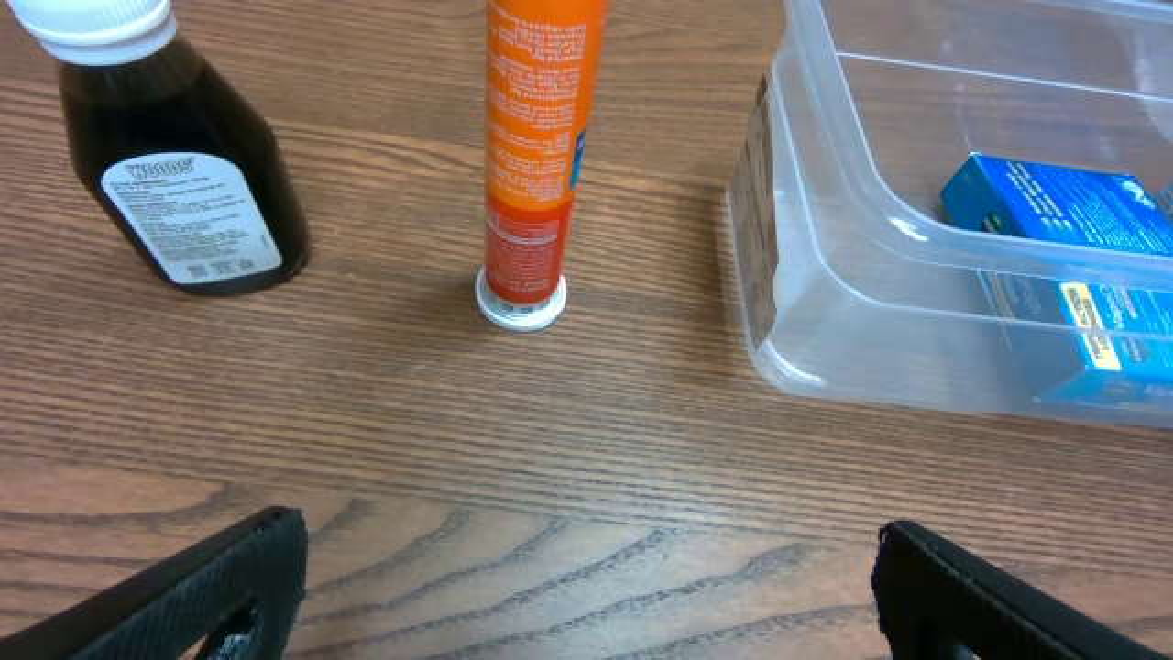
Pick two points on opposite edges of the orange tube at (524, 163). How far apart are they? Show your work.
Actual span ≈ 2.5 cm
Opposite edges: (485, 162), (579, 165)
Apparent span = √((579 − 485)² + (165 − 162)²) = 94 px
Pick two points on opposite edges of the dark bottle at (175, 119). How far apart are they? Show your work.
Actual span ≈ 4.7 cm
Opposite edges: (89, 188), (224, 81)
Apparent span = √((224 − 89)² + (188 − 81)²) = 172 px
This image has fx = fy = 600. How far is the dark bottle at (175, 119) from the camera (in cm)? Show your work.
Depth = focal length × actual span ÷ apparent span = 600 × 4.7 ÷ 172 = 16.4 cm
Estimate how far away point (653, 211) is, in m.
0.263
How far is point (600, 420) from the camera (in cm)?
20.7
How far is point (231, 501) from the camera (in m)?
0.176
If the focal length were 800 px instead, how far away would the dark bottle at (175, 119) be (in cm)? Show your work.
Depth = focal length × actual span ÷ apparent span = 800 × 4.7 ÷ 172 = 21.9 cm
